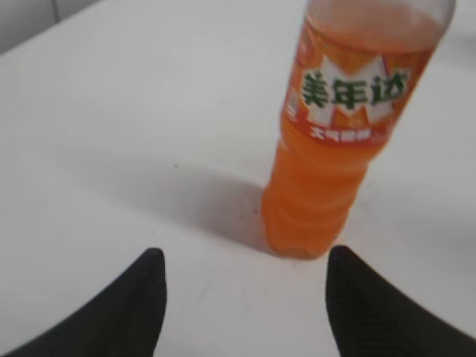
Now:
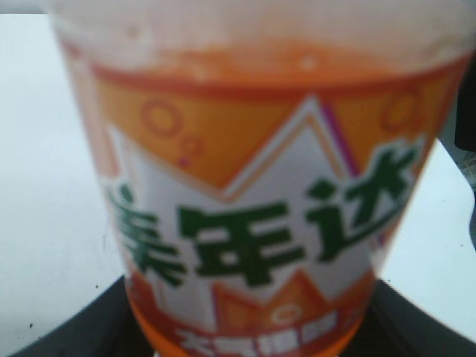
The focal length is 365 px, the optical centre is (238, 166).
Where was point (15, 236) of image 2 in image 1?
[231, 58]
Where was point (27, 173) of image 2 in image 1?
[232, 29]
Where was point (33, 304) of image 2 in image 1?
[246, 90]
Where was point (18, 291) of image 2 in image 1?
[238, 82]
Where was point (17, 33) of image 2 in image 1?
out of view
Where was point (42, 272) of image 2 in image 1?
[249, 78]
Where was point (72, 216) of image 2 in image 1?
[261, 56]
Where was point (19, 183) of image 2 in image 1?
[228, 33]
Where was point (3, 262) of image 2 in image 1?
[227, 69]
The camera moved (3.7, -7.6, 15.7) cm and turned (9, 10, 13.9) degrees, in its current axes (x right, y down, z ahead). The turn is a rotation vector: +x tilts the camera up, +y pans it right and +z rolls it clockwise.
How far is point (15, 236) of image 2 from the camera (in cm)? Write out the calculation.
Same point in image 1: (231, 58)
Lens distortion: small
Without the rotation = (231, 58) rotated by (-9, -10, -13.9) degrees = (149, 128)
Disparity in x = 149 - 15 = 134 px
Pixels from centre = 149 - 238 = -89 px
Depth = (focal length * move right - pixels from centre * move ahead) / disparity = (365 * 3.7 - (-89) * 15.7) / 134 = (1350.5 - (-1397.3)) / 134 = 2747.8 / 134 = 20.5 cm
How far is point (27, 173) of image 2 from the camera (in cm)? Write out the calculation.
Same point in image 1: (232, 29)
Lens distortion: small
Without the rotation = (232, 29) rotated by (-9, -10, -13.9) degrees = (144, 101)
Disparity in x = 144 - 27 = 117 px
Pixels from centre = 144 - 238 = -94 px
Depth = (focal length * move right - pixels from centre * move ahead) / disparity = (365 * 3.7 - (-94) * 15.7) / 117 = (1350.5 - (-1475.8)) / 117 = 2826.3 / 117 = 24.2 cm
